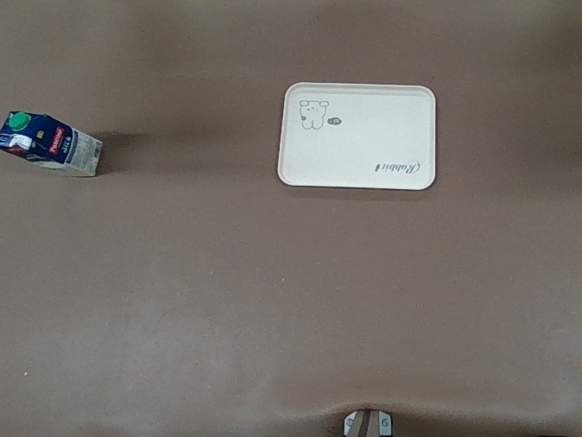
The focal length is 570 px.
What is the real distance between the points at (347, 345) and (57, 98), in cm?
78.0
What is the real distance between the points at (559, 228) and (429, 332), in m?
0.311
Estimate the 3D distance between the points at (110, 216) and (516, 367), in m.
0.797
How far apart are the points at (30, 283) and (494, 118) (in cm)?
93.7
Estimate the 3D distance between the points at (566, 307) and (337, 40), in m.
0.692
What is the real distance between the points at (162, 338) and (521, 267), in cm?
65.9
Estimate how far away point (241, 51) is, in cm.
121.4
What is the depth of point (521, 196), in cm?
108.7
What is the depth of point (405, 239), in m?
1.064
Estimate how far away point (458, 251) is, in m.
1.054
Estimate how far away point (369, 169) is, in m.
1.109
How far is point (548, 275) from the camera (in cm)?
103.5
